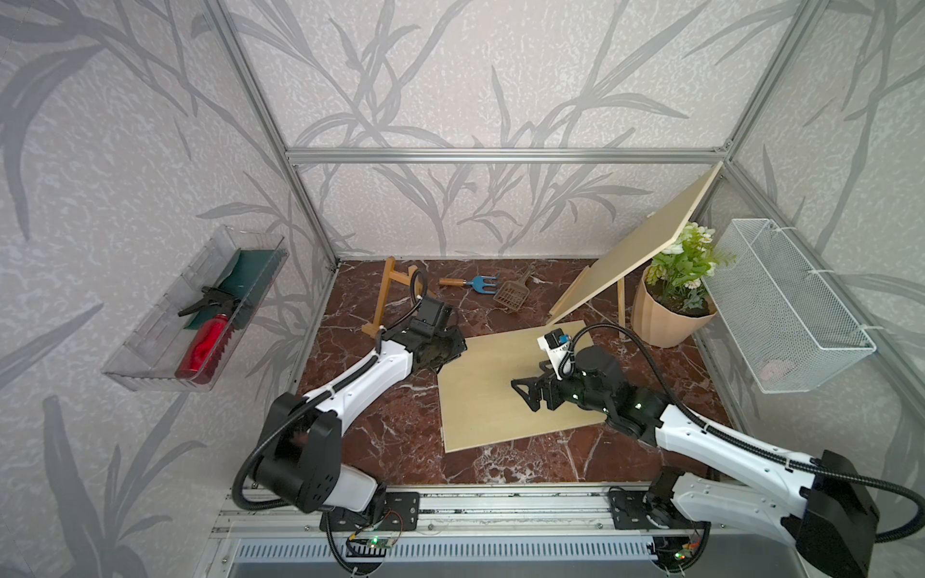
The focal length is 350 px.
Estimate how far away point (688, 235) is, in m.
0.83
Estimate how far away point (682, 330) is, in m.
0.92
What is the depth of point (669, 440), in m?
0.53
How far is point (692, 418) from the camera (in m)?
0.53
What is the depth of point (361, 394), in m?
0.50
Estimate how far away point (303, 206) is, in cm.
105.9
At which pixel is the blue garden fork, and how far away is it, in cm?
(479, 282), 116.0 cm
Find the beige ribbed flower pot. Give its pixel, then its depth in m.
(664, 314), 0.869 m
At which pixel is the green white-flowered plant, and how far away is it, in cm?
(683, 269), 84.0 cm
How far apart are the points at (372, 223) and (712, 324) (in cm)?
102.6
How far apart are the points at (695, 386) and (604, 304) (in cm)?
32.8
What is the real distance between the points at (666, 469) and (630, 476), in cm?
13.6
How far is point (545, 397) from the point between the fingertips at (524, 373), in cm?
9.6
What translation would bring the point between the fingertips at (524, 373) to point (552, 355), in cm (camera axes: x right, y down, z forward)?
4.7, -5.4, -8.0
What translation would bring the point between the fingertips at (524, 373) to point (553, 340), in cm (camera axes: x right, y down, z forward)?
4.5, -8.6, -9.6
